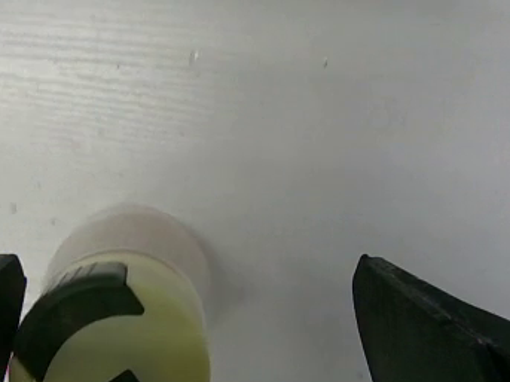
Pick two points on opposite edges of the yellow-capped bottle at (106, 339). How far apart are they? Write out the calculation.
Real size ~ 4.2 cm
Endpoints: (17, 339), (205, 339)
Size in pixels = 205 - 17 = 188 px
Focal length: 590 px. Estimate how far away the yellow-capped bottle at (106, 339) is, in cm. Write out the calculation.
Distance from the camera = focal length * real size / size in pixels = 590 * 4.2 / 188 = 13.2 cm
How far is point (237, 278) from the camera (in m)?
0.240
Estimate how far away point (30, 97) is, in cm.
23.4
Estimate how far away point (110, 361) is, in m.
0.130
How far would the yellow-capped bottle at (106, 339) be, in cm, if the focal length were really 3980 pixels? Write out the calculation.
Distance from the camera = focal length * real size / size in pixels = 3980 * 4.2 / 188 = 88.9 cm
